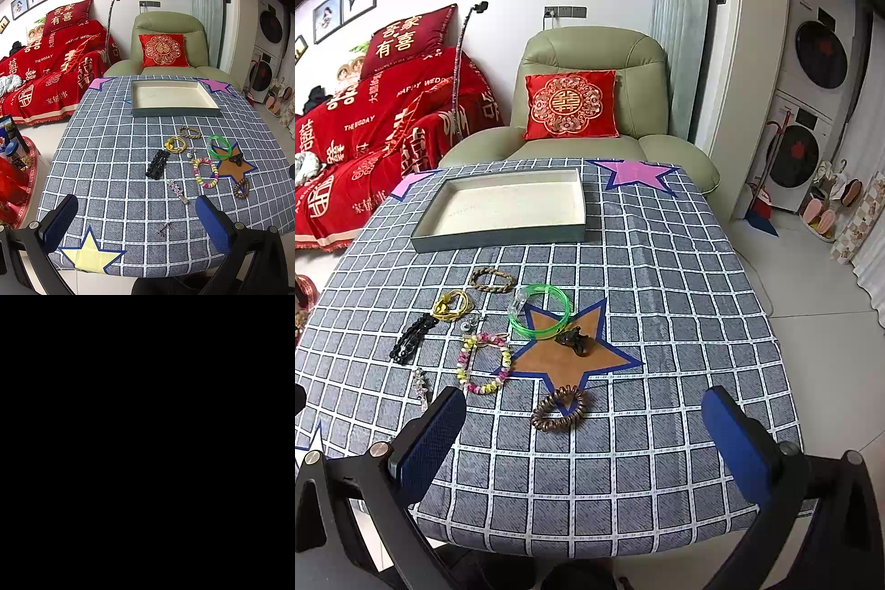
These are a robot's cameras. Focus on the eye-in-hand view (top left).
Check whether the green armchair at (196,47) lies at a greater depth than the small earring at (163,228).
yes
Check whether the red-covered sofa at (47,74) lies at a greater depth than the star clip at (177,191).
yes
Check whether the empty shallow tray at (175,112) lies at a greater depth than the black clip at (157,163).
yes
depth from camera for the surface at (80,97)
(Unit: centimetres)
105.7 centimetres
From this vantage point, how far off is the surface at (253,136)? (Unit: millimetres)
388 millimetres
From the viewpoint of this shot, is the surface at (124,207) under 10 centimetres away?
no
